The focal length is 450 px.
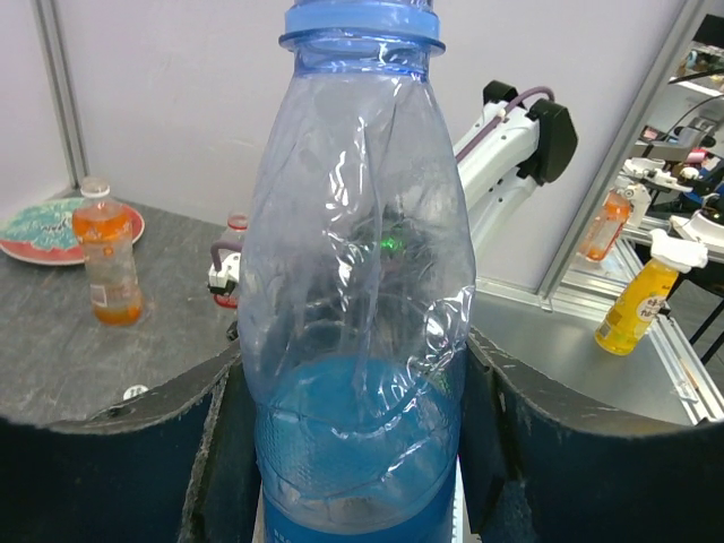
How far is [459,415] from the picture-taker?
10.7cm

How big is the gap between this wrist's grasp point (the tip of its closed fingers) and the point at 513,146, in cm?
38.5

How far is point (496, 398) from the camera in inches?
3.44

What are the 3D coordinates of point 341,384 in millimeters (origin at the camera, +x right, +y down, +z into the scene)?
(-6, 22, 89)

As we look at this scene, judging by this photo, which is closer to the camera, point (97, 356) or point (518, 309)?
point (97, 356)

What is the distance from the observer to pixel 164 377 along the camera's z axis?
0.576 metres

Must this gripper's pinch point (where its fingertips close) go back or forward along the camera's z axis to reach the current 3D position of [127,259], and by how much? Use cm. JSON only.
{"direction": "forward", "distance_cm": 44.0}

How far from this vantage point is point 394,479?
0.093 m

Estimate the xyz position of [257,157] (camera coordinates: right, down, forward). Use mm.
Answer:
(-220, -228, 874)

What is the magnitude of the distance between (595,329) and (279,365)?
0.888 m

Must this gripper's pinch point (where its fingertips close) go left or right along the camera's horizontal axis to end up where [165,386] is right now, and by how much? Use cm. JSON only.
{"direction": "left", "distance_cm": 4.0}

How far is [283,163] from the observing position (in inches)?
3.45

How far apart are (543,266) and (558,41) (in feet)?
1.337

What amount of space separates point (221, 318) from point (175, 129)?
0.423 metres

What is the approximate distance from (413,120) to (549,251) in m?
0.851

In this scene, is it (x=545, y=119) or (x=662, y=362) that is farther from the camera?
(x=662, y=362)

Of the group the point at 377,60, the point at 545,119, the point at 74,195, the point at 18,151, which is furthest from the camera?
the point at 74,195

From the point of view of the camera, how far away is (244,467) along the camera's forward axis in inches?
3.62

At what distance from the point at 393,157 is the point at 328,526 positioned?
0.076m

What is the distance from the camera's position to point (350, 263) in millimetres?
85

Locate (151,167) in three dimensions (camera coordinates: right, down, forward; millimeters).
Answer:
(-457, -220, 923)

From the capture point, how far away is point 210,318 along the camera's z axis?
0.690 m

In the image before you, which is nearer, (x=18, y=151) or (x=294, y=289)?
(x=294, y=289)

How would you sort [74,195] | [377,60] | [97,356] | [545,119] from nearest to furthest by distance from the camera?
1. [377,60]
2. [545,119]
3. [97,356]
4. [74,195]

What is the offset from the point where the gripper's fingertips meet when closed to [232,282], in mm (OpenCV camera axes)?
(-135, -9, 293)

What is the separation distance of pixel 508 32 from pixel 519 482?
0.757 m

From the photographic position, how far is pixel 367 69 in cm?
8.4
